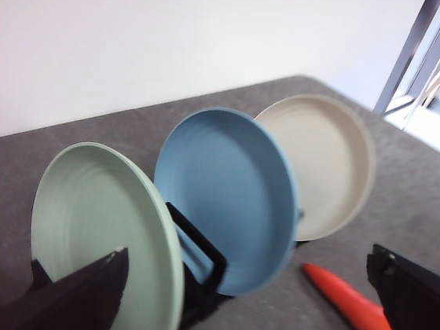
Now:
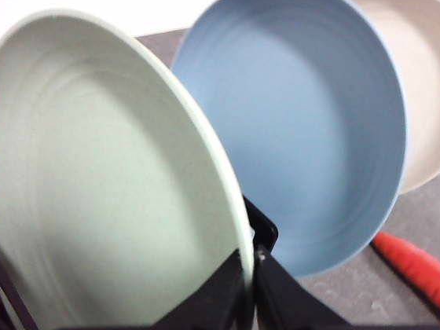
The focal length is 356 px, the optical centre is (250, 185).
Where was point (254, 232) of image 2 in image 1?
[213, 262]
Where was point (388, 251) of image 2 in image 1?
[313, 277]
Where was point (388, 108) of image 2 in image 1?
[288, 189]
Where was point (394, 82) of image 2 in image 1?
[289, 175]
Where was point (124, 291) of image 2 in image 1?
[129, 295]
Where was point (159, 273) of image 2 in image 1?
[150, 283]
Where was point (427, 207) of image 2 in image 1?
[352, 246]
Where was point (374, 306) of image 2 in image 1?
[301, 317]
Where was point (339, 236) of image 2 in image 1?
[266, 265]
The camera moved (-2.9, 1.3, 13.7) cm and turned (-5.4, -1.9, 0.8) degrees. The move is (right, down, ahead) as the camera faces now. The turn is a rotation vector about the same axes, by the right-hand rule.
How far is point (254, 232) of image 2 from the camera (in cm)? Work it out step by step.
Same point in image 1: (213, 262)
Lens distortion: small
With the camera's turn undone = (213, 262) rotated by (5.4, 1.9, -0.8) degrees = (226, 228)
Disparity in x = 226 - 254 = -28 px
Pixels from centre = 226 - 250 = -24 px
Depth = (focal length · move right - pixels from centre · move ahead) / disparity = (356 · (-2.9) - (-24) · 13.7) / (-28) = (-1032.4 - (-328.8)) / (-28) = -703.6 / (-28) = 25.1 cm
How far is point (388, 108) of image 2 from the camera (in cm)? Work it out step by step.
Same point in image 1: (288, 189)
Lens distortion: small
With the camera's turn undone = (288, 189) rotated by (5.4, 1.9, -0.8) degrees = (300, 155)
Disparity in x = 300 - 388 = -88 px
Pixels from centre = 300 - 250 = 50 px
Depth = (focal length · move right - pixels from centre · move ahead) / disparity = (356 · (-2.9) - 50 · 13.7) / (-88) = (-1032.4 - 685) / (-88) = -1717.4 / (-88) = 19.5 cm
